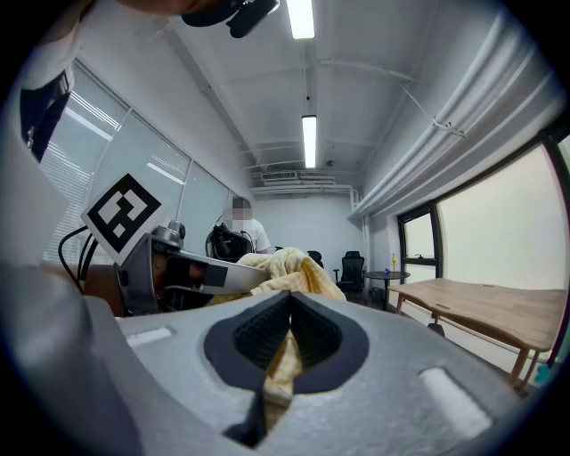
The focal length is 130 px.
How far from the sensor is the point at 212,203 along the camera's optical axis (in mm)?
2430

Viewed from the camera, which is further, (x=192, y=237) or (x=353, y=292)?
(x=353, y=292)

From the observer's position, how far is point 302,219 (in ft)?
12.99

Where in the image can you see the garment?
(282, 370)

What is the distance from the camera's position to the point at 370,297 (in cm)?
284.7

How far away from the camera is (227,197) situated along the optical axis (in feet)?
9.56

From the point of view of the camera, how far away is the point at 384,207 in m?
2.67

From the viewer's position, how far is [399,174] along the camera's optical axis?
4.618 feet

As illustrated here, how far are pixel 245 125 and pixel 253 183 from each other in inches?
77.67

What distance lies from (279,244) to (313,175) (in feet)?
7.33

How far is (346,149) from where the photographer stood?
9.448ft

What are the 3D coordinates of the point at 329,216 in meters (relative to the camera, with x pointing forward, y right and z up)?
(3.835, 1.285, 0.286)

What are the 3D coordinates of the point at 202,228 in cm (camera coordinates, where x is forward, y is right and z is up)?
(218.1, -149.9, -3.4)

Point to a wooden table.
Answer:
(493,312)

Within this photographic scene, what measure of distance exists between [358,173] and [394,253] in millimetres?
2367

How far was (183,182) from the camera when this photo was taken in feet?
5.68

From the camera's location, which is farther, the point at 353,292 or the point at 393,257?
the point at 353,292

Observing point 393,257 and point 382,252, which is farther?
point 382,252

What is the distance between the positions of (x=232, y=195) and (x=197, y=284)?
130.40 inches
